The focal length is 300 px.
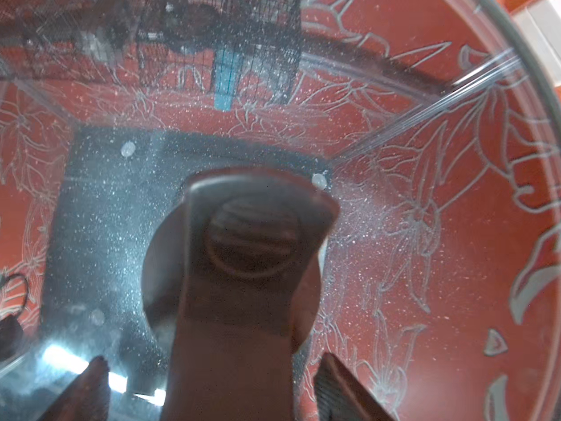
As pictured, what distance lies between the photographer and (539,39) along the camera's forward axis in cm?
24.0

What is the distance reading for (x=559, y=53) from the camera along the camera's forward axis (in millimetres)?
238

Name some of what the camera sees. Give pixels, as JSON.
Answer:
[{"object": "pot lid", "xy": [443, 171]}]

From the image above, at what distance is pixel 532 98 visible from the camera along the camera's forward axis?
0.154 meters

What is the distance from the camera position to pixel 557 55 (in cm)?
23.9

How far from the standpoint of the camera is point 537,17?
23.3 centimetres

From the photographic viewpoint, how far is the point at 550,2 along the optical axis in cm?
22.5

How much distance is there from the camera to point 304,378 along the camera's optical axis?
0.133 metres

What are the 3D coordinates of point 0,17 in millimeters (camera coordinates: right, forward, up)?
(-124, 107, 81)

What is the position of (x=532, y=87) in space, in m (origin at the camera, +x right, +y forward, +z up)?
(0.102, 0.150, 0.049)

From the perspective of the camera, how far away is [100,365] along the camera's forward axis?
7.8cm
